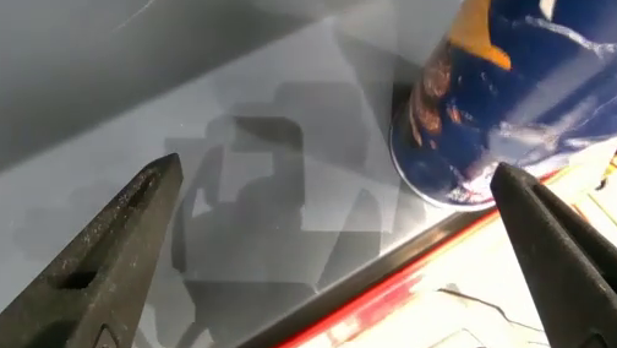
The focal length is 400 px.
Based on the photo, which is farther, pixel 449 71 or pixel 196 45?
pixel 196 45

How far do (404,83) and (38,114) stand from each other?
18.1 centimetres

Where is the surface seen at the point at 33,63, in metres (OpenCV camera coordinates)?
(-0.136, -0.055, 0.198)

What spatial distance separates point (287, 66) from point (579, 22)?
143mm

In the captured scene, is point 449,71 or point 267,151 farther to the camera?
point 267,151

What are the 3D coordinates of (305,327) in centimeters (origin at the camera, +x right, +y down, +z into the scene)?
(-0.1, 6.7, 17.3)

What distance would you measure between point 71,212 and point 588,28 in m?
0.194

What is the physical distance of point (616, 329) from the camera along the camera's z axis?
0.073 meters

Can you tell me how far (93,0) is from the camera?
211mm

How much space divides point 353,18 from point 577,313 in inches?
7.13

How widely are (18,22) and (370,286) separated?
0.715 ft

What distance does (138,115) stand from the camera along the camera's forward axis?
0.634 feet

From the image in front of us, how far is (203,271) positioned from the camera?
0.173 metres

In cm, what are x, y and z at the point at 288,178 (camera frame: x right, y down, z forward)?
(-1.0, 0.2, 19.0)

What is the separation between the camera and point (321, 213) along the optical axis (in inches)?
7.31

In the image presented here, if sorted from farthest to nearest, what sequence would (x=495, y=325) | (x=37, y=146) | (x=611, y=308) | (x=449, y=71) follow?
1. (x=495, y=325)
2. (x=37, y=146)
3. (x=449, y=71)
4. (x=611, y=308)

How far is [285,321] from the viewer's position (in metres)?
0.171

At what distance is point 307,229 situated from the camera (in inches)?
7.20

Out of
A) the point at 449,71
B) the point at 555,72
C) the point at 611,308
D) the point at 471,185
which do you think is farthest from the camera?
the point at 471,185

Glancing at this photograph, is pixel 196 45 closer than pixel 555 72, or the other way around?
pixel 555 72

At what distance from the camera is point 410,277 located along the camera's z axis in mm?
184

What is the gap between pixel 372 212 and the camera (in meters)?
0.188

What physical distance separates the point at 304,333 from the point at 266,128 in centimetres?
9.7
